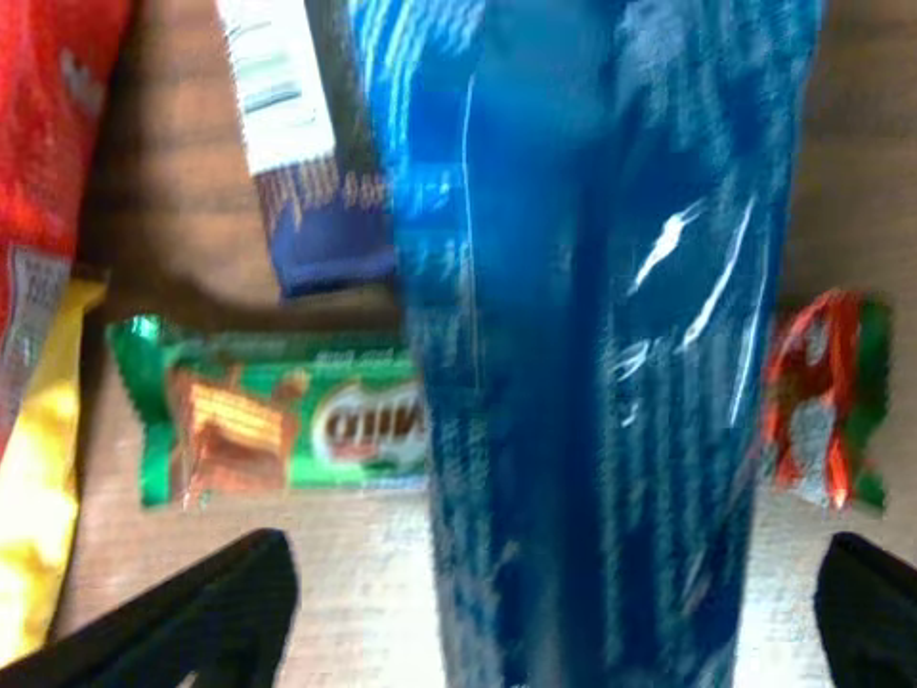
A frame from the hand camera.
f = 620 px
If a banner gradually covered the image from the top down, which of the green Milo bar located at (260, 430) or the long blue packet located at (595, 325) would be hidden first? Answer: The long blue packet
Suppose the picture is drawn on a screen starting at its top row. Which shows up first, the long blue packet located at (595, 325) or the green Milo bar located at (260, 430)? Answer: The long blue packet
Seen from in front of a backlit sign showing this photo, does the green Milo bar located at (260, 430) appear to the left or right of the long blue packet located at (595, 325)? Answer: Left
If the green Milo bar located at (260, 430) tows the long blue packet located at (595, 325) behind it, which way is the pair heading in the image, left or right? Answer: Left
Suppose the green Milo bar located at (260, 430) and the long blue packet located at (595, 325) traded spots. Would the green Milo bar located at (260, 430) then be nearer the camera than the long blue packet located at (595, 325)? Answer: Yes
